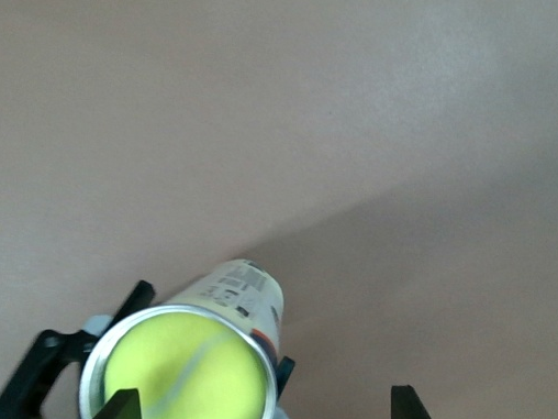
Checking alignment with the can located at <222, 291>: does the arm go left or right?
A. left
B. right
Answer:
A
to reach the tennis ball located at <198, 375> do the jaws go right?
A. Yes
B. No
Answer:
B
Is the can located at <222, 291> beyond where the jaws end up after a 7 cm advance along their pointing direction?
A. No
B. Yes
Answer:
A
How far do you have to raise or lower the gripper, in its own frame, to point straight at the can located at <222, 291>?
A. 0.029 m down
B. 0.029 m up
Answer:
B
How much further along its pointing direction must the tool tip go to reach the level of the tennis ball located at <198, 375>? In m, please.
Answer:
0.011 m
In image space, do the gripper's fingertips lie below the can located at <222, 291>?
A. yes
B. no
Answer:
A
